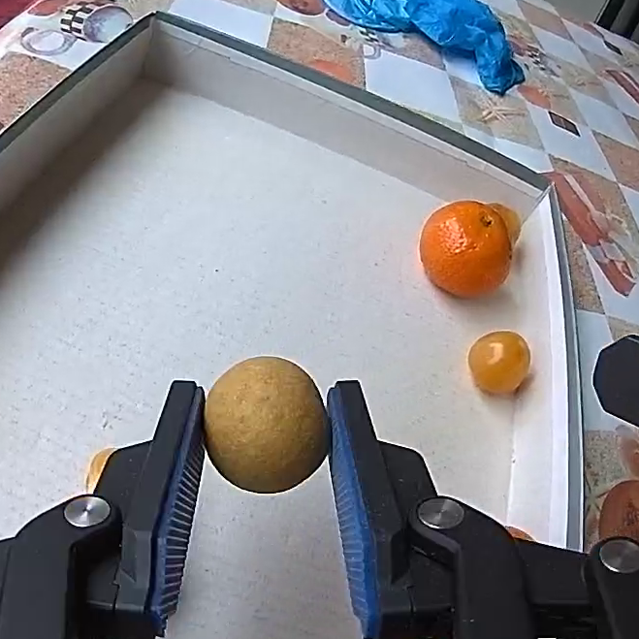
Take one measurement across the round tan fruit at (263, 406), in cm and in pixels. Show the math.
Physical size ~ 2.7 cm
Opposite edges: (261, 356), (269, 494)
Size in pixels = sqrt((269 - 261)**2 + (494 - 356)**2) = 138 px
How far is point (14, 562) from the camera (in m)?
0.066
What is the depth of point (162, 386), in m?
0.175
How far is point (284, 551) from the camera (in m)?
0.149
